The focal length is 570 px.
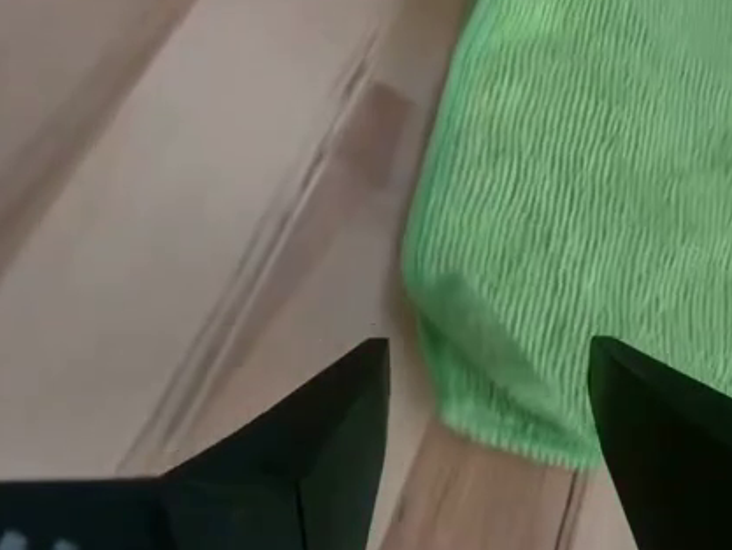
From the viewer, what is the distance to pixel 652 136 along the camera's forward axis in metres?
0.136

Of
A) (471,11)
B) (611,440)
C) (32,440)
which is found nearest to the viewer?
(611,440)

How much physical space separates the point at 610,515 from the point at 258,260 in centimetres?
9.5

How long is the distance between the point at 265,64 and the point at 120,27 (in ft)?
0.102

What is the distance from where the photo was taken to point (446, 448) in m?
0.121

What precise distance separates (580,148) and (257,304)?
0.083 meters

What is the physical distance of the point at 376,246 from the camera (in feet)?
0.420

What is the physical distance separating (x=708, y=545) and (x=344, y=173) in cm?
9.8

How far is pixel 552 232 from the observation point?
0.416 feet

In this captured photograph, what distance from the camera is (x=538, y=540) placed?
0.119 meters

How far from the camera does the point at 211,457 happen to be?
0.218 feet

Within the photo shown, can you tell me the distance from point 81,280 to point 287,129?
5.2cm

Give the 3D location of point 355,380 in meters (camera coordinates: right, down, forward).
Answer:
(-0.001, 0.016, 0.086)

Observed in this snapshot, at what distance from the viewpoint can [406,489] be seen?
0.118 m

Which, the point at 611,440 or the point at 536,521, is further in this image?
the point at 536,521

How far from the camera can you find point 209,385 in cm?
11.8

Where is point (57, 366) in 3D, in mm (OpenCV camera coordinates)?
(-57, 17, 116)

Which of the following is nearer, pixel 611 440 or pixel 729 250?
pixel 611 440

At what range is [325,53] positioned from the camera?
136mm

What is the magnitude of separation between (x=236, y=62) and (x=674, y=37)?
0.114 meters

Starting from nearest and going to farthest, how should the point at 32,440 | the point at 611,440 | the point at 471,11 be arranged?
the point at 611,440 → the point at 32,440 → the point at 471,11

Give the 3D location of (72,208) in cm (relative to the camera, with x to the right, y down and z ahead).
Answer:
(-5.8, -1.3, 12.2)
